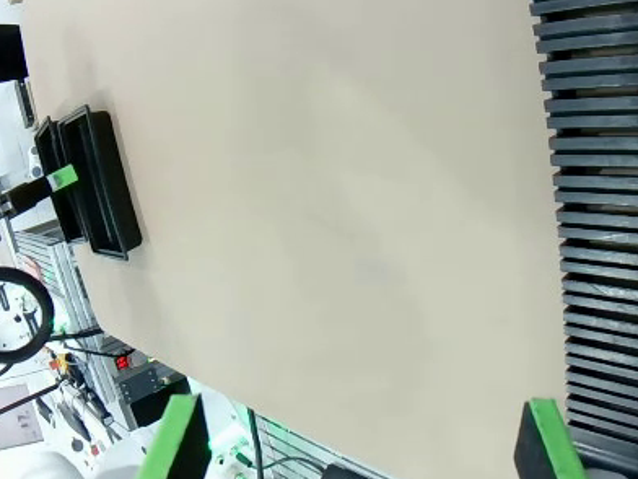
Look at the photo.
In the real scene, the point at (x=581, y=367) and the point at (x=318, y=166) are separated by 214 mm, point to point.
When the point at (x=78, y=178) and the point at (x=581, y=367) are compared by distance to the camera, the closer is the point at (x=581, y=367).
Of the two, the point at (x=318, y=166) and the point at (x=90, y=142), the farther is the point at (x=90, y=142).
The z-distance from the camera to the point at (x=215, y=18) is 425 mm.
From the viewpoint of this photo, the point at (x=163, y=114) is 539 mm away.
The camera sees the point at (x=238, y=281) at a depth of 525 mm.
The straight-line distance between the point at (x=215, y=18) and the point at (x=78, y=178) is 422 mm.
